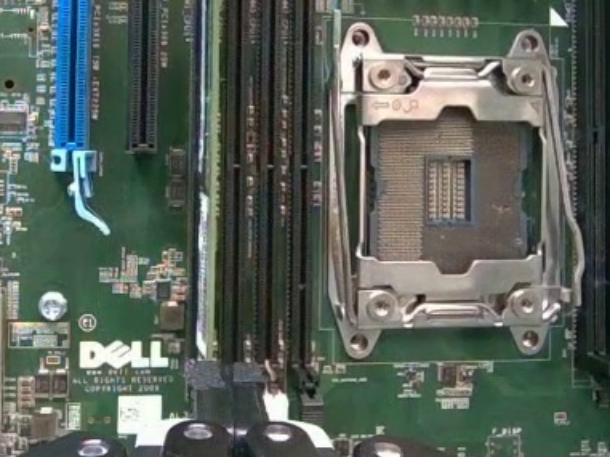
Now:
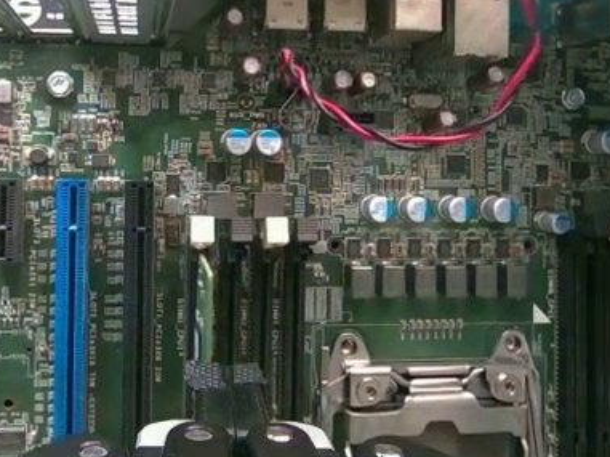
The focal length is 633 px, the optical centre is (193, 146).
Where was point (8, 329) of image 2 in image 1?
[10, 8]
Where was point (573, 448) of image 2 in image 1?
[593, 147]
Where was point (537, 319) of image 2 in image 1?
[554, 23]
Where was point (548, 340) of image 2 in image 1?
[565, 45]
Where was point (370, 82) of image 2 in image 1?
out of view
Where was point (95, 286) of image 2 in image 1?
out of view
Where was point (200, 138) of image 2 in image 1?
out of view
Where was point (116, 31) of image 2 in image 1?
out of view
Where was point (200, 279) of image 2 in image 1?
out of view
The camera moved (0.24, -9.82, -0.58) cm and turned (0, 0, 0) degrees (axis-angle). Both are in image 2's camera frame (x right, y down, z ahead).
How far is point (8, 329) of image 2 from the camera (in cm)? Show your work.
Same point in image 1: (10, 8)
Lens distortion: small
Without the rotation = (10, 8) rotated by (0, 0, 0) degrees = (10, 8)
Disparity in y = 8 − 329 = -321 px
Pixels from centre = 8 − 146 = -138 px
Depth = (focal length × move down − pixels from centre × move ahead) / disparity = (633 × (-9.82) − (-138) × (-0.58)) / (-321) = (-6216.06 − 80.04) / (-321) = -6296.1 / (-321) = 19.6 cm
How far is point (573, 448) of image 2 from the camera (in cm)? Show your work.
Same point in image 1: (593, 147)
Lens distortion: small
Without the rotation = (593, 147) rotated by (0, 0, 0) degrees = (593, 147)
Disparity in y = 147 − 448 = -301 px
Pixels from centre = 147 − 146 = 1 px
Depth = (focal length × move down − pixels from centre × move ahead) / disparity = (633 × (-9.82) − 1 × (-0.58)) / (-301) = (-6216.06 − (-0.58)) / (-301) = -6215.48 / (-301) = 20.6 cm
